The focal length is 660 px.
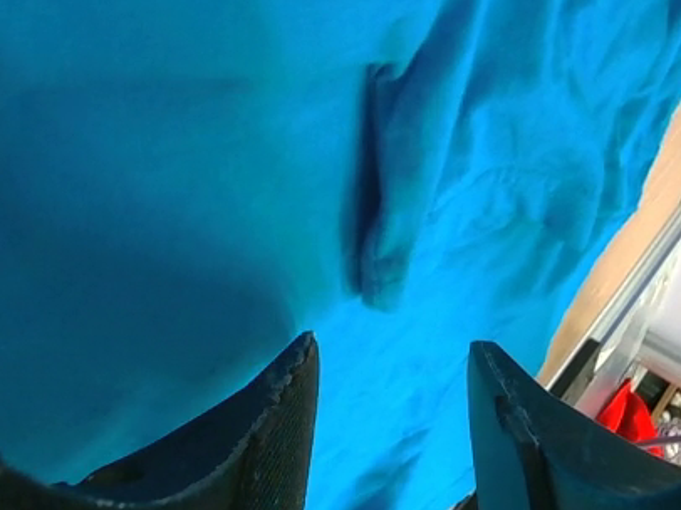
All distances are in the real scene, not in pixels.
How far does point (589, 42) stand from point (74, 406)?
0.515 ft

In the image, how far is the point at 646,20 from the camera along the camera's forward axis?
0.21 meters

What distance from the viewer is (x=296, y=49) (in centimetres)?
10.3

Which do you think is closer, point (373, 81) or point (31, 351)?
point (31, 351)

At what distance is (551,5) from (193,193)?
9.1 cm

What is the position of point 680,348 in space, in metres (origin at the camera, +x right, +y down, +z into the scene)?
(0.395, 0.109, 0.727)

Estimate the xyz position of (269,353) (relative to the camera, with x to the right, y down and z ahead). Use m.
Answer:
(-0.016, 0.022, 0.151)

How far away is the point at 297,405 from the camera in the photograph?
0.11m

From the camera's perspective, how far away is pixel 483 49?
0.14m

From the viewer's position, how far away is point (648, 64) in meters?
0.23

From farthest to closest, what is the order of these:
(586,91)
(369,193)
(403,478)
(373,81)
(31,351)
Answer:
(403,478), (586,91), (369,193), (373,81), (31,351)

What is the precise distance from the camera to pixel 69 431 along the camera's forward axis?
11.6 centimetres

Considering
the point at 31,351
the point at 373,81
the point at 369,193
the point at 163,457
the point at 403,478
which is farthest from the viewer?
the point at 403,478

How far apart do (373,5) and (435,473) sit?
238mm

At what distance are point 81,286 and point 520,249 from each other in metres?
0.17

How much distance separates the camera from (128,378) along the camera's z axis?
120mm

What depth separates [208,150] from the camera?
108mm

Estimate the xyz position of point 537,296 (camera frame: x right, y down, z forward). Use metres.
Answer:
(0.082, 0.017, 0.267)

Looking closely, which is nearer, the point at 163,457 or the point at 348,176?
the point at 163,457

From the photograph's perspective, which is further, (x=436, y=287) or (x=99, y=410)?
(x=436, y=287)

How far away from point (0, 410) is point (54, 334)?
1.3 cm

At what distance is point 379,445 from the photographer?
0.764 feet
